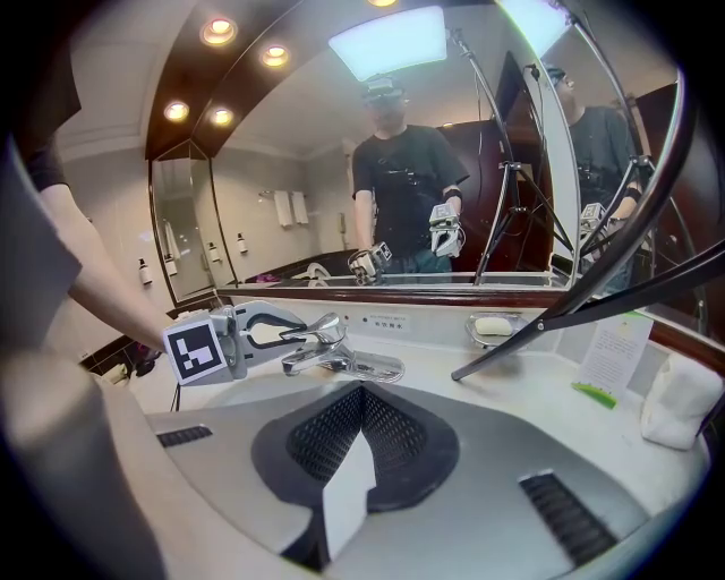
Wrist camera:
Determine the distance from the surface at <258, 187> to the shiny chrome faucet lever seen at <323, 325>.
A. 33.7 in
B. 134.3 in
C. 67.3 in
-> C
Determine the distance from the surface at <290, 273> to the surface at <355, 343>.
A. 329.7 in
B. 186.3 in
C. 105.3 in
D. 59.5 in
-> D
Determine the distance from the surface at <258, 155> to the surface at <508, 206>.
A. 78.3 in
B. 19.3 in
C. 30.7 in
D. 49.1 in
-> A
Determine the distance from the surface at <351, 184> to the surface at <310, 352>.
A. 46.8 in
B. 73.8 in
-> B
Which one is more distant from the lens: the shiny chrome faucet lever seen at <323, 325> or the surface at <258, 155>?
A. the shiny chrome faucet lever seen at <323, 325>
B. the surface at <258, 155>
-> B
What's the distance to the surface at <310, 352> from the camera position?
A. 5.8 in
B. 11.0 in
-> B
